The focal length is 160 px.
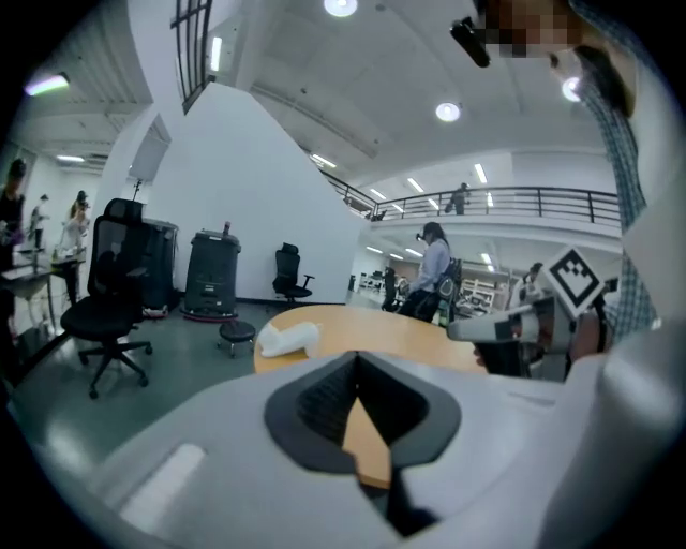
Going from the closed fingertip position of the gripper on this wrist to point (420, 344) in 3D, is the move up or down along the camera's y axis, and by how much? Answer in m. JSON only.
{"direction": "down", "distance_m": 0.241}

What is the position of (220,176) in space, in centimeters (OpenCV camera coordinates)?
(-181.8, -135.8, 171.8)

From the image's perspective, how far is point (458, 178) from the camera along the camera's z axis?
13.902ft

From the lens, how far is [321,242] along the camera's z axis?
2.933 meters

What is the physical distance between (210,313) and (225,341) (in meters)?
0.461

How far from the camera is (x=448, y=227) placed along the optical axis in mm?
3170

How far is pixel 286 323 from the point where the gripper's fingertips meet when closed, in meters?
0.531

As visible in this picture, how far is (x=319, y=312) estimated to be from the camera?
2.499 ft

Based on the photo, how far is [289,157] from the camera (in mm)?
2264

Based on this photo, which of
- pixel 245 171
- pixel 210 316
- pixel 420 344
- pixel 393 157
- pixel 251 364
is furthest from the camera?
pixel 393 157

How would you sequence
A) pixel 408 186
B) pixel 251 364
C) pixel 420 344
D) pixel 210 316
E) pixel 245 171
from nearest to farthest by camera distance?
pixel 420 344, pixel 251 364, pixel 210 316, pixel 245 171, pixel 408 186

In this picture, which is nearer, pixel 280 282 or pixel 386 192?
pixel 280 282

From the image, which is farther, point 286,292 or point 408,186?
point 408,186

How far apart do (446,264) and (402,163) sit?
451.8 cm

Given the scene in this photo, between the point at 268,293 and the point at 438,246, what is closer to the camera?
the point at 438,246

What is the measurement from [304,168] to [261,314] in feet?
8.103

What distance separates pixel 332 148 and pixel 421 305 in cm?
630.2

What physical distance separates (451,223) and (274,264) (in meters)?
3.618

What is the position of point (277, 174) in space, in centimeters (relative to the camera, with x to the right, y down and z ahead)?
(-114.4, -156.3, 221.1)

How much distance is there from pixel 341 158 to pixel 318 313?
6737 mm

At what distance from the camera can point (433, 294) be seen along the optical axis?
1399mm

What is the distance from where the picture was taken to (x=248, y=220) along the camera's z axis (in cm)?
209.6

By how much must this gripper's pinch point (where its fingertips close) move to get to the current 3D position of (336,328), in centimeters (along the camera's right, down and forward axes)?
(-5.9, 17.0, 50.4)

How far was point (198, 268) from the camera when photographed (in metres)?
1.350

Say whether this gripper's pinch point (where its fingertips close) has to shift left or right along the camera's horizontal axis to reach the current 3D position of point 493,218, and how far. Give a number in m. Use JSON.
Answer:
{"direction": "right", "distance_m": 2.841}

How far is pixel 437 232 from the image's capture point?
147.1cm

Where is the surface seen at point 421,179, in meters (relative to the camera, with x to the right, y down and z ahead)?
(2.598, -3.318, 5.017)
